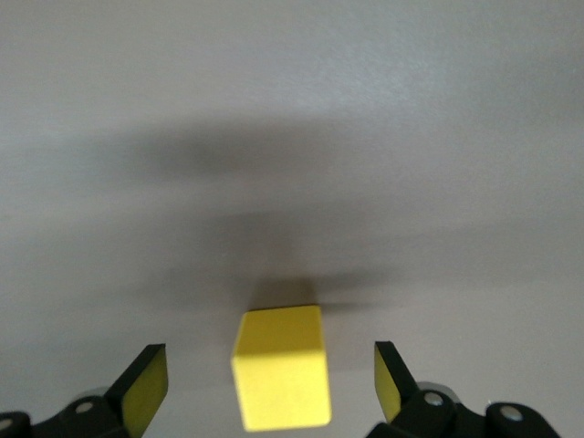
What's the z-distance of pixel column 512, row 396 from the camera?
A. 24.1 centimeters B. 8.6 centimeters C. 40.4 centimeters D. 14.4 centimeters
A
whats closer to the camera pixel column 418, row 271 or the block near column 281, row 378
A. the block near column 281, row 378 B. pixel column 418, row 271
A
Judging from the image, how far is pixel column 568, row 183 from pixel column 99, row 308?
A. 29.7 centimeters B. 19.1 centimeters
A
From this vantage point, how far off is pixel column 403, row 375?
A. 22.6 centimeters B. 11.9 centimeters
B
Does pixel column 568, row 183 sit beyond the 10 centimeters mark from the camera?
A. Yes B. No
A
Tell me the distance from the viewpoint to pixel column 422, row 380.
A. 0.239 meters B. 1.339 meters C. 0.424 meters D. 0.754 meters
A
